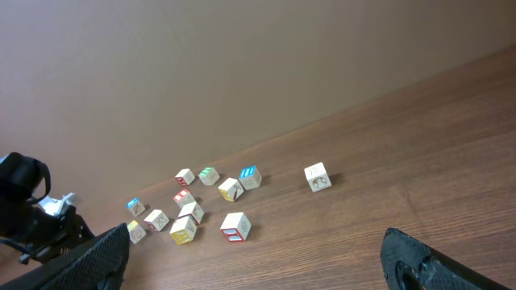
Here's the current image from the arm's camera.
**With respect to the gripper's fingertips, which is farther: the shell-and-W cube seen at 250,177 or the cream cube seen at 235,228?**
the shell-and-W cube

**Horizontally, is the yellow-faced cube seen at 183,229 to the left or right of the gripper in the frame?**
left

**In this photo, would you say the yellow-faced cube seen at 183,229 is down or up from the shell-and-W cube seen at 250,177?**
down

